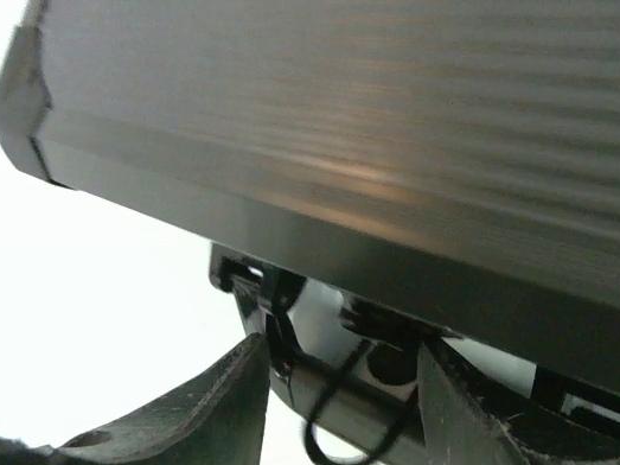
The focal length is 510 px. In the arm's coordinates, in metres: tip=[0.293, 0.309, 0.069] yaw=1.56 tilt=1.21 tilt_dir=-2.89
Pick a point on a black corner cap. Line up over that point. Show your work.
Black corner cap: pixel (19, 112)
Going straight down, the gripper lands at: (362, 349)
Error right in the picture ~ -0.094 m
Error up in the picture ~ 0.081 m
Picture right, in the arm's axes = (cos(yaw), sin(yaw)) = (cos(1.56), sin(1.56)) = (0.011, 1.000)
Picture up, in the arm's axes = (-sin(yaw), cos(yaw)) = (-1.000, 0.011)
Move = error right * picture right + error up * picture up = -0.094 * (0.011, 1.000) + 0.081 * (-1.000, 0.011) = (-0.082, -0.093) m
Target = tip + move = (0.293, 0.309) + (-0.082, -0.093) = (0.211, 0.216) m
Length of the move = sqrt((-0.082)**2 + (-0.093)**2) = 0.124 m
Already lined up (within 0.02 m)? 0.124 >= 0.02, so no
